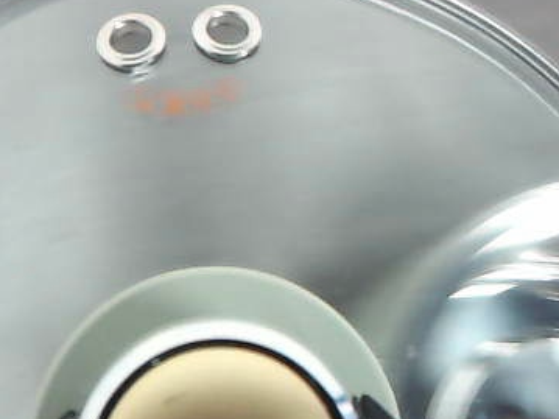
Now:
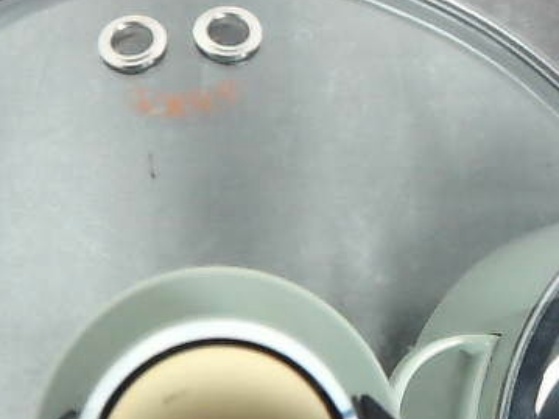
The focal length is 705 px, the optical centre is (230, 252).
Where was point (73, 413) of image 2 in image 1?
on the gripper
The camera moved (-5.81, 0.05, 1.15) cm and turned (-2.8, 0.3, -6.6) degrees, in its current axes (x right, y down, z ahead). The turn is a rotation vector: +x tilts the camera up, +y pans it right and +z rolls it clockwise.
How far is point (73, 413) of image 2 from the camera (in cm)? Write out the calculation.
Same point in image 1: it moves with the camera, so can't triangulate
Depth: about 11.9 cm
